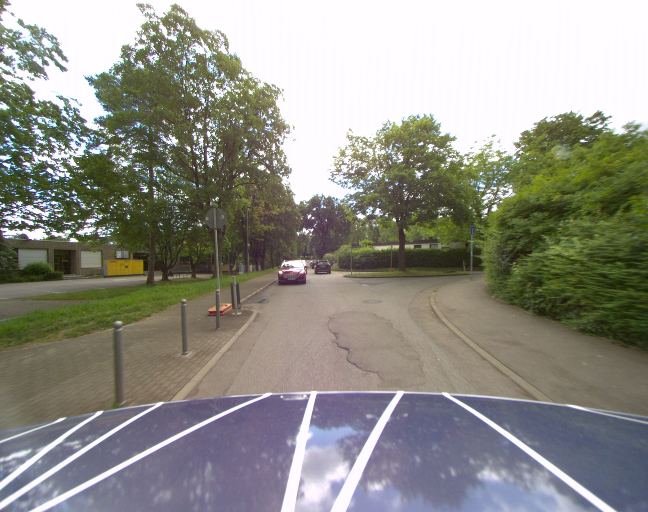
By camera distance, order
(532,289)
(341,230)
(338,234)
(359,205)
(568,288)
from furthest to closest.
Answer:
1. (338,234)
2. (341,230)
3. (359,205)
4. (532,289)
5. (568,288)

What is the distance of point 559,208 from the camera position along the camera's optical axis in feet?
20.3

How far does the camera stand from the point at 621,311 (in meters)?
3.91

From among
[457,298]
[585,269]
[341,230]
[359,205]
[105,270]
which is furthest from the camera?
[341,230]

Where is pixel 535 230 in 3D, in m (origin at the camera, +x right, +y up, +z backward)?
(5.29, 0.62, -6.68)

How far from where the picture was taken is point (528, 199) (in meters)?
7.28

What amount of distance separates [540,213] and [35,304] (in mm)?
22226

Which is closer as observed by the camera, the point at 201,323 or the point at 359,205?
the point at 201,323

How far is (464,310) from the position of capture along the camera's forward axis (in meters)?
7.74

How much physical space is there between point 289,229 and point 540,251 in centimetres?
2990

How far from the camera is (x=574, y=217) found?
5.97 meters

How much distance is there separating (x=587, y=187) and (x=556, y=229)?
1026mm

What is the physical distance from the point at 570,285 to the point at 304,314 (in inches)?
241

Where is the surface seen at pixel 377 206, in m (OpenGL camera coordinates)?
(3.88, 3.66, -19.35)

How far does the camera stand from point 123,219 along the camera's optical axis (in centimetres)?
1420

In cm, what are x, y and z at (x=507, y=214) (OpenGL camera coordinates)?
(525, 117, -763)

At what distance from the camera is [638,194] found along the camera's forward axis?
13.4ft

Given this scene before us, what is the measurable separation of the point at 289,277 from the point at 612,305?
14.0m

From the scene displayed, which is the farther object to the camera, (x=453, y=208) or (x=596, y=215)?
(x=453, y=208)

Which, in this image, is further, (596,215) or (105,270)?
(105,270)

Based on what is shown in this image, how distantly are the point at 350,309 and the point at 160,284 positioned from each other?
869 inches

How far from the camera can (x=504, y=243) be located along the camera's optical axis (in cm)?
739

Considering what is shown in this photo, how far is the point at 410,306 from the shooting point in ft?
30.0
